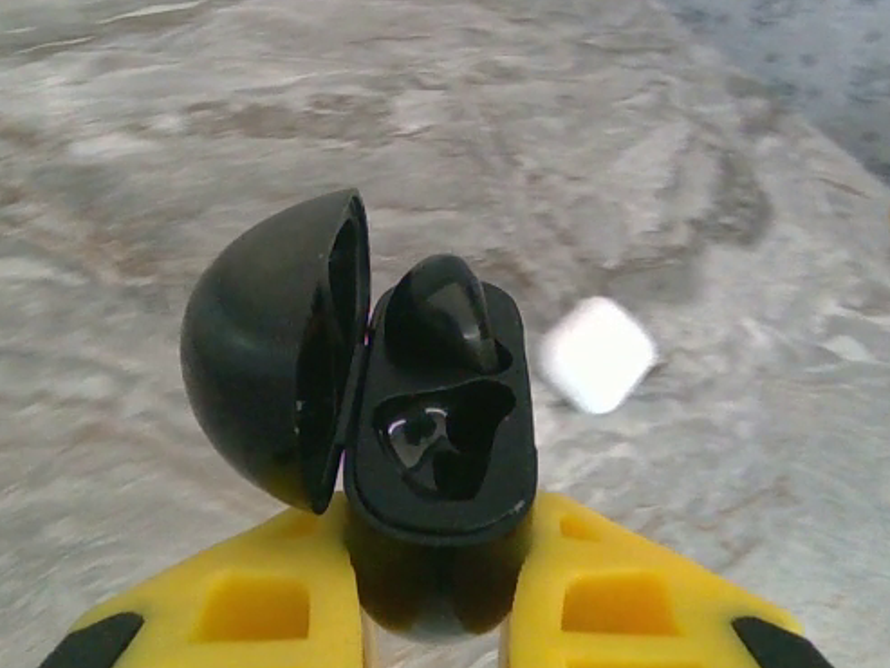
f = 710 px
Determine the physical width of the seated black earbud near (437, 311). Reply in plain English. -> Roughly 0.5 inches.
From where this photo was taken, how far away is the seated black earbud near (437, 311)? Reply in plain English. -> Roughly 3.4 inches.
